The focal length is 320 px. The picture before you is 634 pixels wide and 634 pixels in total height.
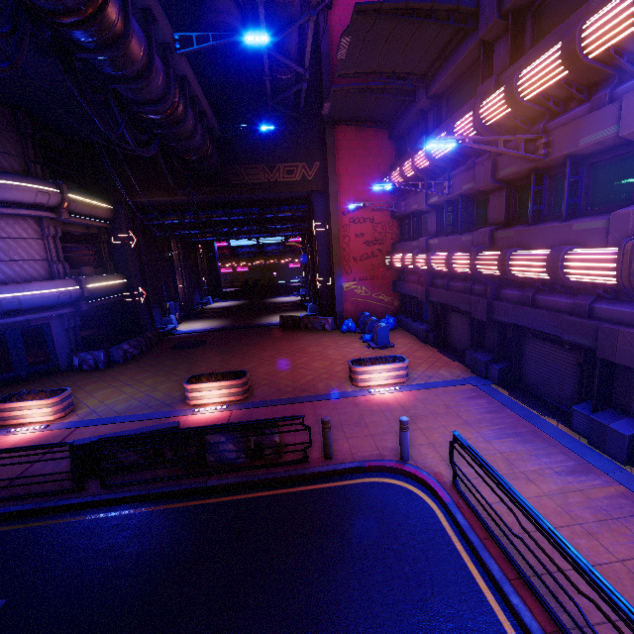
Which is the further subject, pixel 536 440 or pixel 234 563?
pixel 536 440

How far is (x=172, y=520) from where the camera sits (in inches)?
259

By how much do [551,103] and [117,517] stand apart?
47.0 ft

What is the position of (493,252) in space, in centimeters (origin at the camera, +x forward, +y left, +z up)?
(1032, -576, 211)

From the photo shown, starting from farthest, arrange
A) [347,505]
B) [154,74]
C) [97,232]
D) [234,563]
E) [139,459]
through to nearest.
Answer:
1. [97,232]
2. [154,74]
3. [139,459]
4. [347,505]
5. [234,563]

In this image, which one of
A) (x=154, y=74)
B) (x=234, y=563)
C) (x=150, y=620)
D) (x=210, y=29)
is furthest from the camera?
(x=210, y=29)

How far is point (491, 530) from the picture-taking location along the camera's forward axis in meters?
5.53

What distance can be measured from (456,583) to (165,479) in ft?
20.7

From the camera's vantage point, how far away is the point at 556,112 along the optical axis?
8.34 meters

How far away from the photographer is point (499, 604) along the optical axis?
4645 mm

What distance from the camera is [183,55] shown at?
479 inches

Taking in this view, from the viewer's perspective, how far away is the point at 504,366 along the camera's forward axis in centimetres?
1117

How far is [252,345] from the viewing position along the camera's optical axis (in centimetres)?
1892

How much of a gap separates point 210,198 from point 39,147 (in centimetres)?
889

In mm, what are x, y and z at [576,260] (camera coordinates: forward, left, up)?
(7227, -5905, 1299)

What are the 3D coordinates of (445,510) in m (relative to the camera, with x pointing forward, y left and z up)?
(6.35, -2.57, -3.88)

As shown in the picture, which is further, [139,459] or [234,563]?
[139,459]

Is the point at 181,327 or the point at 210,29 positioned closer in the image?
the point at 210,29

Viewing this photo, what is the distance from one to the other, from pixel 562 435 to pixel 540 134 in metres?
8.13

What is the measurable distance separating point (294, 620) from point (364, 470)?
11.1ft

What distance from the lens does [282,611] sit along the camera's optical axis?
4.75 metres

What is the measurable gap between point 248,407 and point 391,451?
5156 mm

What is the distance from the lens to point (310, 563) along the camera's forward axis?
5473 mm
